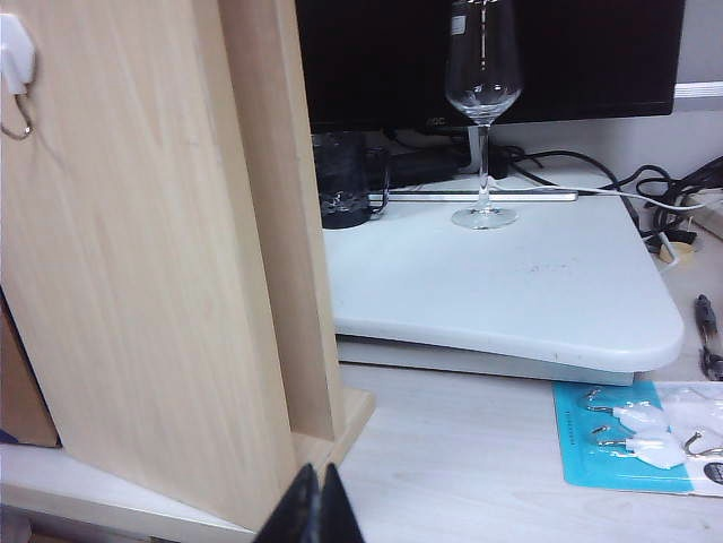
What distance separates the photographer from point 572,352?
351 mm

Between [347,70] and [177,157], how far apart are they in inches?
20.46

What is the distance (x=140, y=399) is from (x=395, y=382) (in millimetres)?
193

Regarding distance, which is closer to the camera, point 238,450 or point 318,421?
point 238,450

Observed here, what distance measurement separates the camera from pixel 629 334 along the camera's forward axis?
35.6 centimetres

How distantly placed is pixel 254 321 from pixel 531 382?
24.7cm

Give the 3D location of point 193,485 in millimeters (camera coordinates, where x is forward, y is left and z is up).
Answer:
(309, 104, -129)

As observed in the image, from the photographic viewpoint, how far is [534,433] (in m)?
0.355

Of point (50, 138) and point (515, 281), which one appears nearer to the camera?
point (50, 138)

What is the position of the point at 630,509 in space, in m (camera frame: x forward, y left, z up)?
(0.297, -0.152, -0.138)

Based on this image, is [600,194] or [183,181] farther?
[600,194]

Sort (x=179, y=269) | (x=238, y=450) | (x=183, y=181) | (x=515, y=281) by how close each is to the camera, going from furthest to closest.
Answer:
(x=515, y=281) → (x=238, y=450) → (x=179, y=269) → (x=183, y=181)

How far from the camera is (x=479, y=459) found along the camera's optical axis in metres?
0.338

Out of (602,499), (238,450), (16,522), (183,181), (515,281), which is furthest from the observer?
(515,281)

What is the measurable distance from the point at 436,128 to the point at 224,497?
581 millimetres

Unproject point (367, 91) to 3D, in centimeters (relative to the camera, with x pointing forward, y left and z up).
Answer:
(68.9, 0.1, 23.9)

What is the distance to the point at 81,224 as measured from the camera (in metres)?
0.263

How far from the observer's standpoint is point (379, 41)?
65.6cm

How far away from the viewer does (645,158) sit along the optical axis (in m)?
0.702

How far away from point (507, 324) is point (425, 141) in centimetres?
44.0

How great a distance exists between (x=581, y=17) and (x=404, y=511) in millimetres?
540

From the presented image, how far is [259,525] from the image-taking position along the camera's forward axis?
29.3 centimetres

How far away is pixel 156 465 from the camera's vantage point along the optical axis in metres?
0.319
